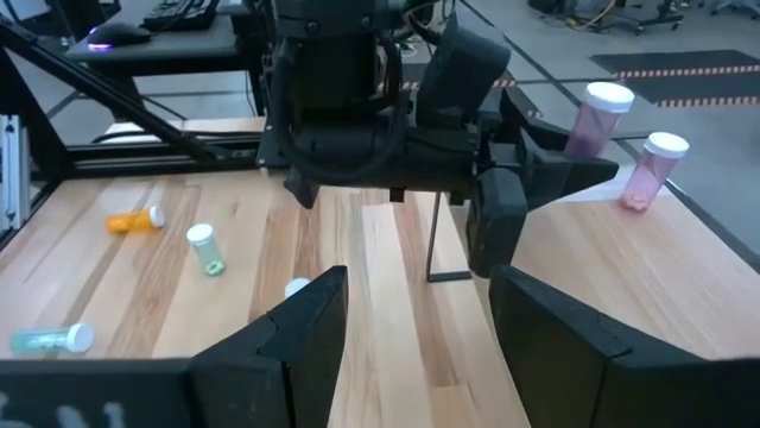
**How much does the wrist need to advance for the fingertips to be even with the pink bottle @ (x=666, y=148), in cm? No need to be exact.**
19 centimeters.

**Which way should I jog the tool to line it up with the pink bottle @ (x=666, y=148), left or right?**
Right.

